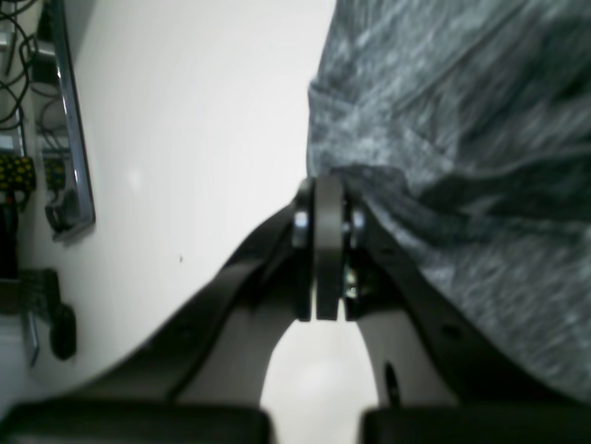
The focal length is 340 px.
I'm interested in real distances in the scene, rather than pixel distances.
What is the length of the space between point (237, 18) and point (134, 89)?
19.2 cm

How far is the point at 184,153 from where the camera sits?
10.71 inches

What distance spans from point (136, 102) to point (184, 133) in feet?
0.387

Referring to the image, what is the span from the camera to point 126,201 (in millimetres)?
401

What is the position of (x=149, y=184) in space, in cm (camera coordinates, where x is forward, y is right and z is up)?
(33.8, -14.0, 3.6)

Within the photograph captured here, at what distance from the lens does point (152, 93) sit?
312 millimetres

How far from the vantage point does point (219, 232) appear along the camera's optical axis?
0.795 ft

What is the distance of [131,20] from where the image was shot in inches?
13.33

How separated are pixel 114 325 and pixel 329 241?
49.1 cm

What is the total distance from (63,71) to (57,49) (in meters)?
0.037

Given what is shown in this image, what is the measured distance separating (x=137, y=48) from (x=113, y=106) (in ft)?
0.329

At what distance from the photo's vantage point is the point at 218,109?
22.8 cm

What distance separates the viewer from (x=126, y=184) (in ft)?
1.299

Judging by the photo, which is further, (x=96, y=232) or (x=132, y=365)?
(x=96, y=232)

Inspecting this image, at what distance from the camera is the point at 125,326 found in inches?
17.52

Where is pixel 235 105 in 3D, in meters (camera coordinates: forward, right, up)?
(0.212, -0.036, 0.072)

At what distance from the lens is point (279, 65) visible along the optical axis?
17.7cm

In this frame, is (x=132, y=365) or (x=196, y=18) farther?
(x=196, y=18)

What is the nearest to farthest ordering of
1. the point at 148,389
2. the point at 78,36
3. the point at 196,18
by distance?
the point at 148,389 → the point at 196,18 → the point at 78,36

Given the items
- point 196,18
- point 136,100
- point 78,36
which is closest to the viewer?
point 196,18

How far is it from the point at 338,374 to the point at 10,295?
1.233 meters

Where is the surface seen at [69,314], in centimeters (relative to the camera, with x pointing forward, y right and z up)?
(66.9, -42.3, -17.4)

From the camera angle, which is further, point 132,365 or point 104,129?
point 104,129
